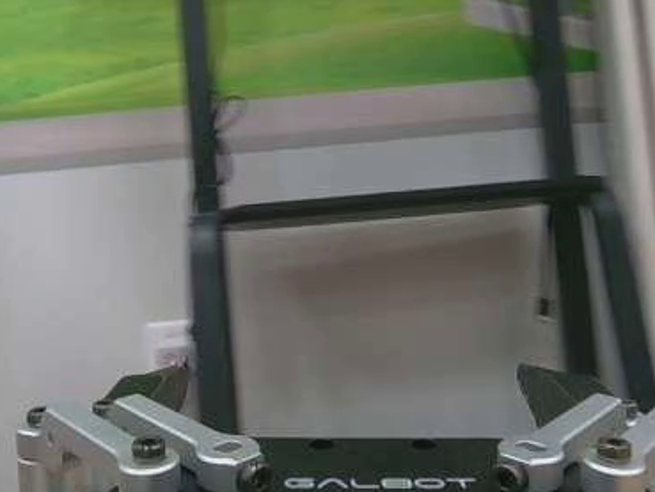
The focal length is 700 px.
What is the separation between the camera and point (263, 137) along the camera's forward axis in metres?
1.116

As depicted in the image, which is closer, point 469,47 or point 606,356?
point 606,356

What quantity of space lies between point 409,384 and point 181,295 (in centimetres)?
39.1

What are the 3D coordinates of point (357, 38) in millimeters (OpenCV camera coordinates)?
(48, -340, 1121)

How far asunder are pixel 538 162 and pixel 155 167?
0.624m

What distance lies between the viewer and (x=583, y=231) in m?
1.018

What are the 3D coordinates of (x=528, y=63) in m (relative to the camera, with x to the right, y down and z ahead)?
(0.330, -0.302, 1.134)

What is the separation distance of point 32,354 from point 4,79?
0.444 metres

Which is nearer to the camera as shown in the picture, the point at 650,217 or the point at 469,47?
the point at 650,217

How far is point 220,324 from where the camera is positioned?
835mm

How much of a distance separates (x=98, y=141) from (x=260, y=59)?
29.1 centimetres

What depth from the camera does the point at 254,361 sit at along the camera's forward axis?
1117 mm

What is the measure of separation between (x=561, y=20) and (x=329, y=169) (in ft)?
1.374

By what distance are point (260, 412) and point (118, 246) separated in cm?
35.0

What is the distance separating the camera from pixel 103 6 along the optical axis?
43.49 inches

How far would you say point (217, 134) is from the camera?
976 millimetres

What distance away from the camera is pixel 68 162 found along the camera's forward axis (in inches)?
43.41

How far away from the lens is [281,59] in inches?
43.95

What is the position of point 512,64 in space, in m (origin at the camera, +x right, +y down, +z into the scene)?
(0.303, -0.299, 1.133)

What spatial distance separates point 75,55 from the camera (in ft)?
3.618

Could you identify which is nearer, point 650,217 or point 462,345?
point 650,217
